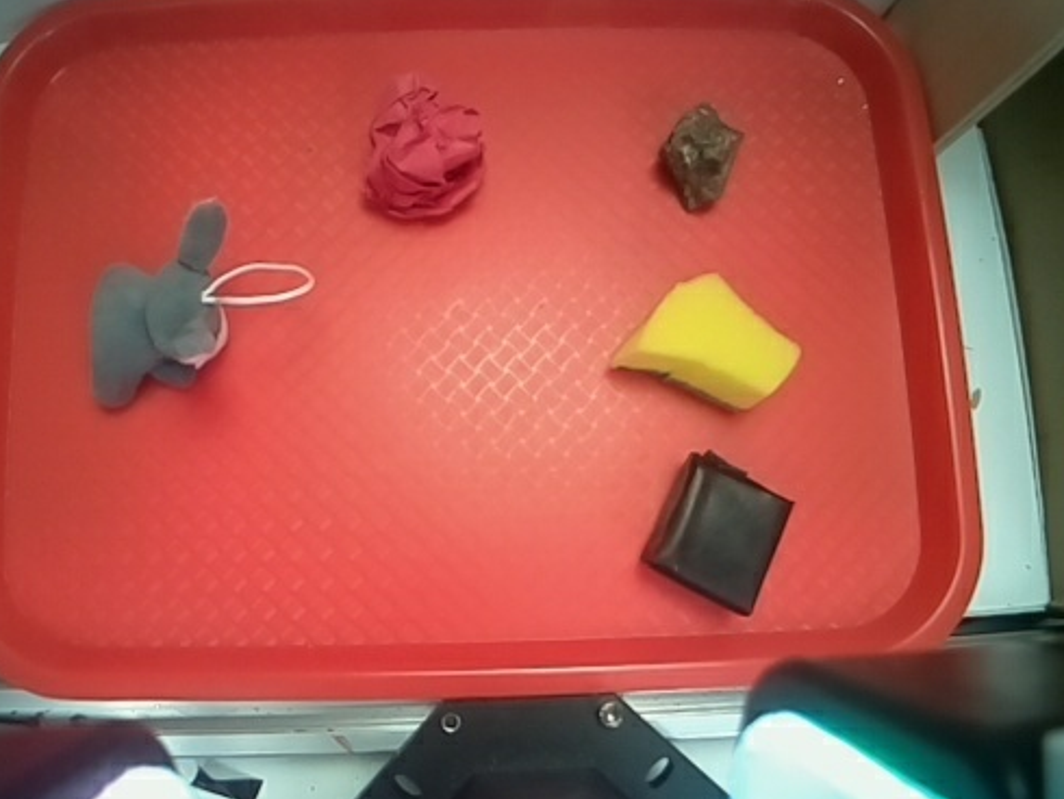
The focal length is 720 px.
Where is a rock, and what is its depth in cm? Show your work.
Pixel: (700, 155)
Edges: (676, 186), (728, 127)
Apparent size = √((728 - 676)² + (186 - 127)²) = 79 px
True size ≈ 3.2 cm
Depth = focal length × true size / apparent size = 720 × 3.2 / 79 = 29.2 cm
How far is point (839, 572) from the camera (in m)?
0.292
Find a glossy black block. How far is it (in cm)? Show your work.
Pixel: (717, 530)
Edges: (692, 589), (748, 476)
Apparent size = √((748 - 692)² + (589 - 476)²) = 126 px
True size ≈ 4.8 cm
Depth = focal length × true size / apparent size = 720 × 4.8 / 126 = 27.4 cm
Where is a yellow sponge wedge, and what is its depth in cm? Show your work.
Pixel: (708, 350)
Edges: (654, 311), (759, 403)
Apparent size = √((759 - 654)² + (403 - 311)²) = 140 px
True size ≈ 5.4 cm
Depth = focal length × true size / apparent size = 720 × 5.4 / 140 = 27.8 cm
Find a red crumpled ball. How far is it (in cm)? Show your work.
Pixel: (426, 150)
Edges: (418, 220), (432, 91)
Apparent size = √((432 - 418)² + (220 - 91)²) = 130 px
True size ≈ 5.0 cm
Depth = focal length × true size / apparent size = 720 × 5.0 / 130 = 27.7 cm
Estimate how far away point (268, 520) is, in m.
0.289
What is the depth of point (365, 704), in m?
0.283
